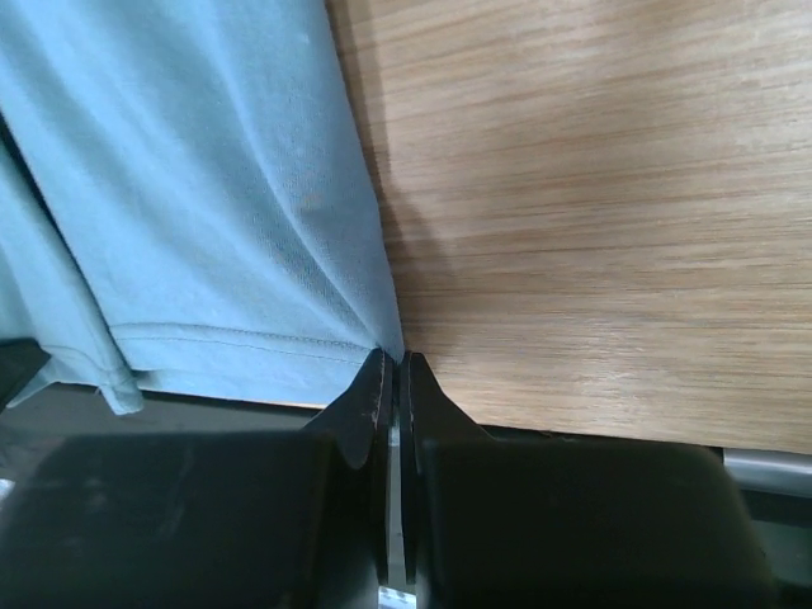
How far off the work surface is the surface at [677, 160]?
0.0 centimetres
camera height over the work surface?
11.4 centimetres
